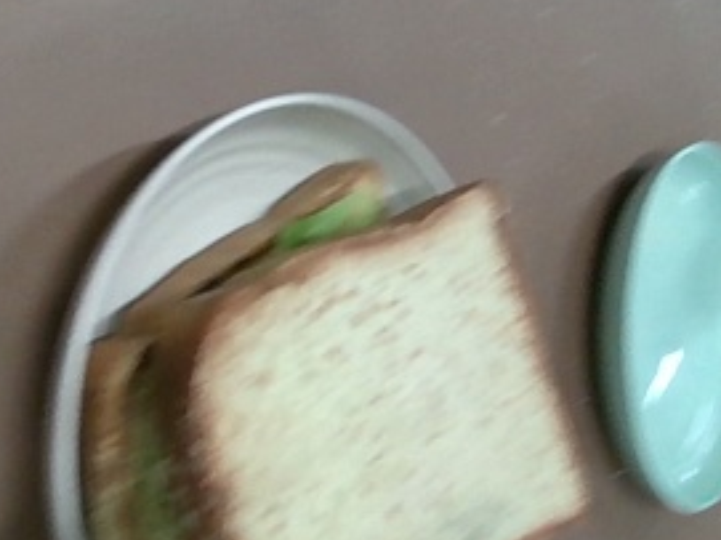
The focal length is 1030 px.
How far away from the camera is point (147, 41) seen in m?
0.313

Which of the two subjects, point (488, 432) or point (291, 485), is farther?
point (488, 432)

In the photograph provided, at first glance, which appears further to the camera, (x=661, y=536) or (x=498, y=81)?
(x=661, y=536)

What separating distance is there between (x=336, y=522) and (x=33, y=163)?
0.420 feet

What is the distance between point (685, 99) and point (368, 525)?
1.468 feet

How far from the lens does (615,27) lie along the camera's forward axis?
57.2 cm

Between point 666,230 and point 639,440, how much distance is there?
13.0cm

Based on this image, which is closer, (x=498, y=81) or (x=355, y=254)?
(x=355, y=254)

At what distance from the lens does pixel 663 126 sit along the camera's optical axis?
62.0 cm

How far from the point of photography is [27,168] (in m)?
0.279

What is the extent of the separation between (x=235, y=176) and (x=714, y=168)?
15.25 inches

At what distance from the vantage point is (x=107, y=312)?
0.284 m

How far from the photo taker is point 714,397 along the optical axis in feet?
2.114

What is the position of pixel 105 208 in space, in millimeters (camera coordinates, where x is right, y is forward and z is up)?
(-75, 299, 18)

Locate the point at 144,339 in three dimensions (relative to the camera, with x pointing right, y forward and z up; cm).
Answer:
(-5.8, 27.7, -1.9)

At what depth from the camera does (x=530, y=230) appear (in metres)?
0.495

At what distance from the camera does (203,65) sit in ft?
1.086

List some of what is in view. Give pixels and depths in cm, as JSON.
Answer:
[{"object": "sandwich", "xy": [339, 453], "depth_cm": 27.8}]
